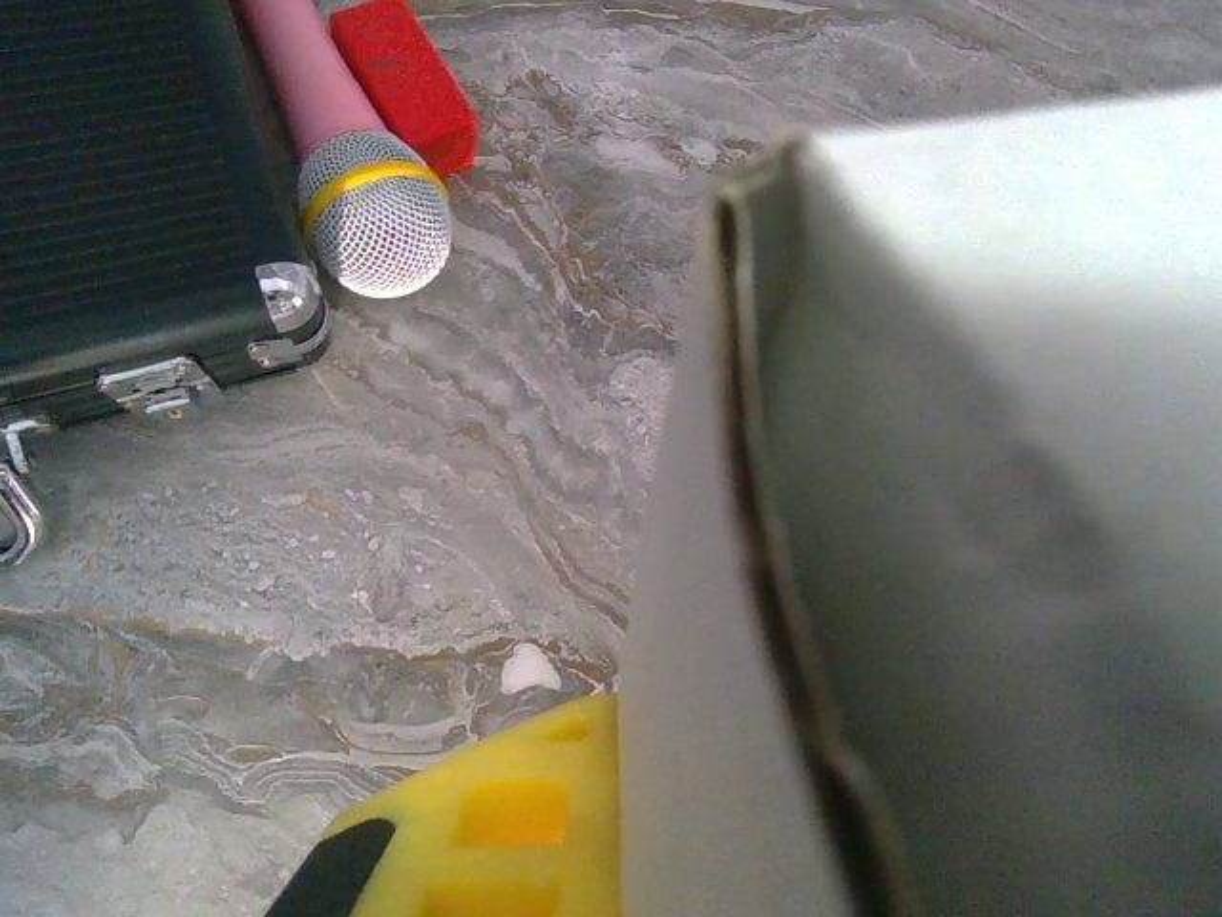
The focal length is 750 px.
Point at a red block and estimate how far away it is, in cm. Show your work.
Location: (396, 65)
Edges: (375, 106), (443, 63)
Apparent size = √((443 − 375)² + (106 − 63)²) = 80 px
Actual size ≈ 3.1 cm
Distance = focal length × actual size ÷ apparent size = 750 × 3.1 ÷ 80 = 29.1 cm
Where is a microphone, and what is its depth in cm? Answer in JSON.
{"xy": [375, 211], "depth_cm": 24.3}
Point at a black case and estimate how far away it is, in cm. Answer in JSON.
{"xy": [159, 285], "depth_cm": 20.7}
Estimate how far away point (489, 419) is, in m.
0.288
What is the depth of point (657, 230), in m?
0.322
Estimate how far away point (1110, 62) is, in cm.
41.3
